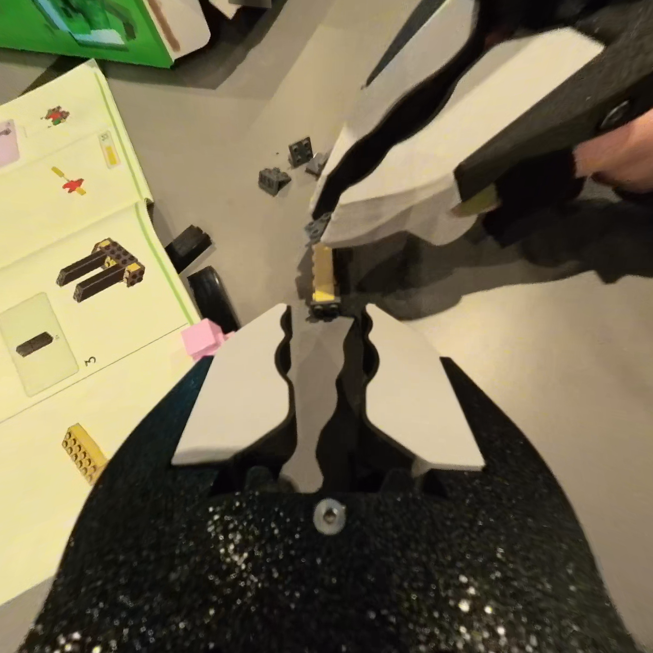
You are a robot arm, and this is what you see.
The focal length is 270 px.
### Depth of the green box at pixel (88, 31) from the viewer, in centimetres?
approximately 24.3 centimeters

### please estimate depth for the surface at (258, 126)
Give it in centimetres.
approximately 21.6 centimeters

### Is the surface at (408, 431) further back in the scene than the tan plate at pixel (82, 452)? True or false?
false

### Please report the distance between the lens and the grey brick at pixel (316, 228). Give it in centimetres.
approximately 12.8 centimeters

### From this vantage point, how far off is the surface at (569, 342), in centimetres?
approximately 13.8 centimeters

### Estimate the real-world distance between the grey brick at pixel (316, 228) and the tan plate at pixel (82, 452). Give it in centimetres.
approximately 16.8 centimeters

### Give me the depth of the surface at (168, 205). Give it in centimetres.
approximately 19.8 centimeters

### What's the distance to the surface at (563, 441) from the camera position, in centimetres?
approximately 12.4 centimeters

